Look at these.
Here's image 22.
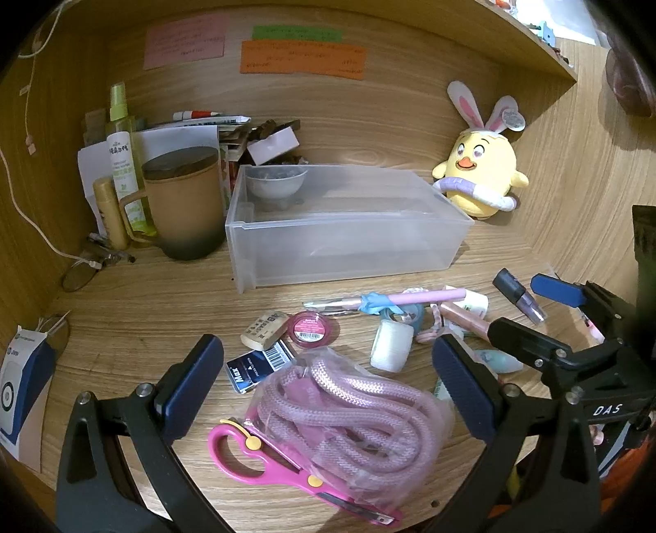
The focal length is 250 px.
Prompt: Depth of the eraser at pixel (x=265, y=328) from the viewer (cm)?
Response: 19.0 centimetres.

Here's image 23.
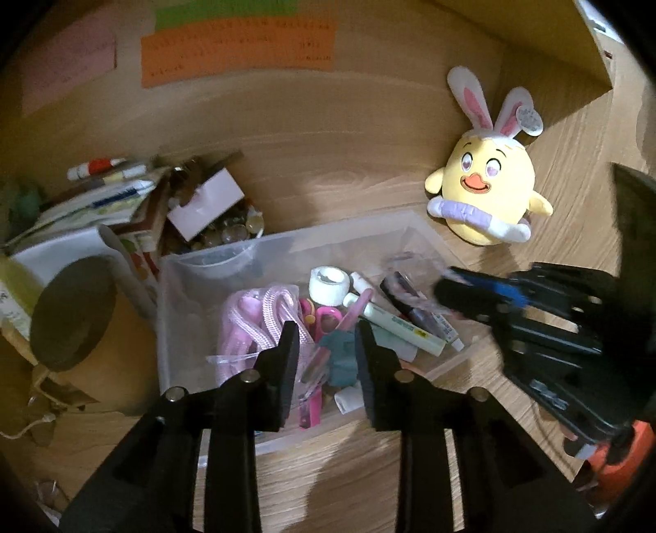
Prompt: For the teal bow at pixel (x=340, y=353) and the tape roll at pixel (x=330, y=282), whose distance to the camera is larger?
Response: The tape roll.

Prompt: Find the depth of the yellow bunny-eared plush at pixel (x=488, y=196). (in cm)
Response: 28.4 centimetres.

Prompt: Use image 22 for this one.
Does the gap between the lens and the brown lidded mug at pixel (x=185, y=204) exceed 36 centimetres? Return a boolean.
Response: False

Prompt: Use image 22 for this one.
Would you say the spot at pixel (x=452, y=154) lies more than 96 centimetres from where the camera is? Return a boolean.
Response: False

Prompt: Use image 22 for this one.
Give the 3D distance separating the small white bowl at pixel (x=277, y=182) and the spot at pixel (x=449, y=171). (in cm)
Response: 33.3 centimetres.

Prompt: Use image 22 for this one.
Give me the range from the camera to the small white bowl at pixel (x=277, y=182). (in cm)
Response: 33.5 centimetres.

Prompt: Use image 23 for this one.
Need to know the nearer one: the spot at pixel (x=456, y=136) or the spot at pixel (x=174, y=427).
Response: The spot at pixel (x=174, y=427).

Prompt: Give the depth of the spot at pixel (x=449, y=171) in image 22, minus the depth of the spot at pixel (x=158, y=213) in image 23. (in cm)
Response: 25.0 centimetres.

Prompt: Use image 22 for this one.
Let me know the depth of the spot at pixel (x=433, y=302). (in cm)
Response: 22.4 centimetres.

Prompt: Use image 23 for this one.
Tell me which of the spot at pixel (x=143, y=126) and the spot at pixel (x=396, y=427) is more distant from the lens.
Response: The spot at pixel (x=143, y=126).

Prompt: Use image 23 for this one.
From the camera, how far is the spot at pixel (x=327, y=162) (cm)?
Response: 31.2 centimetres.

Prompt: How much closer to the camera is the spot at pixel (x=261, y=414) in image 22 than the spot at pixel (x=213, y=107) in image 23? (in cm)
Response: 7.6 centimetres.

